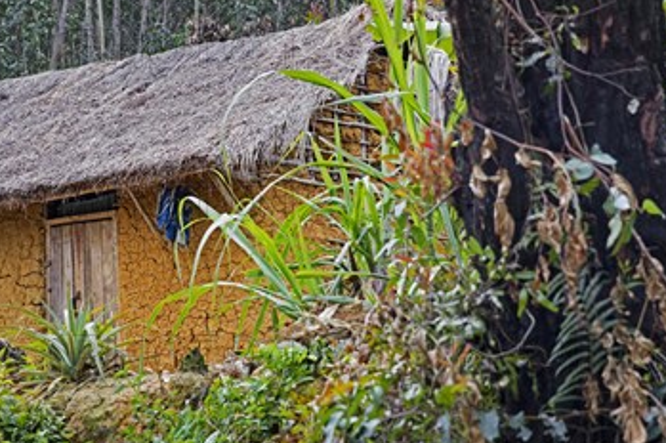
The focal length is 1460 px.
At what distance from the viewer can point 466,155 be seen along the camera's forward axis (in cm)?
348

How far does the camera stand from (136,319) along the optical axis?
11173 mm

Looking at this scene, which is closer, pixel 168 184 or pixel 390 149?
pixel 390 149

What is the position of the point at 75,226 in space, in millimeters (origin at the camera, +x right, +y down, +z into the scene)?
(-2076, 38, 11652)

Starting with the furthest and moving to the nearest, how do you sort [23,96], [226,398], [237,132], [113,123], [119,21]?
[119,21]
[23,96]
[113,123]
[237,132]
[226,398]

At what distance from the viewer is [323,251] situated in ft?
15.8

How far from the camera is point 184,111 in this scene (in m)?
11.7

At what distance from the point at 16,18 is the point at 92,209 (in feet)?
52.9

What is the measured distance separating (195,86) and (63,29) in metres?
15.7

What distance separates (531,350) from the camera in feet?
10.8

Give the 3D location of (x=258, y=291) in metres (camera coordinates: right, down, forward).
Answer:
(-0.23, 0.22, 4.49)

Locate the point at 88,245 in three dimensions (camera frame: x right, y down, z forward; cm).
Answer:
(-195, 19, 1151)

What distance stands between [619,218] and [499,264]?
0.35 metres

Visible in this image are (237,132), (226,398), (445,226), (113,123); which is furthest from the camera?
(113,123)

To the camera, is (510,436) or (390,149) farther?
(390,149)

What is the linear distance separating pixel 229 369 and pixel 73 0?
27.1m

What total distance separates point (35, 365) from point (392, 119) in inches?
121

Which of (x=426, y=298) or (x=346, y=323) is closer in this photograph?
(x=426, y=298)

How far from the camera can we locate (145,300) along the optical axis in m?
11.1

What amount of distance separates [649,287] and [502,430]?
462 millimetres

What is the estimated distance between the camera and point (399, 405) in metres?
3.33

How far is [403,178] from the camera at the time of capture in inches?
149

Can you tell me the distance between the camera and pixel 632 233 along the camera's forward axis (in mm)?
3167
